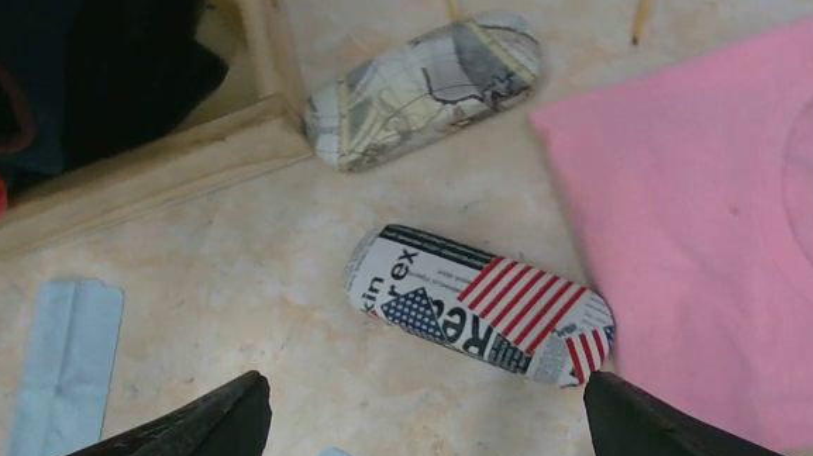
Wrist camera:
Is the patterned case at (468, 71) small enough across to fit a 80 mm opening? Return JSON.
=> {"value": true}
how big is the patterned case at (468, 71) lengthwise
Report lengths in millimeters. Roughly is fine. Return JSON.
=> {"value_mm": 156}
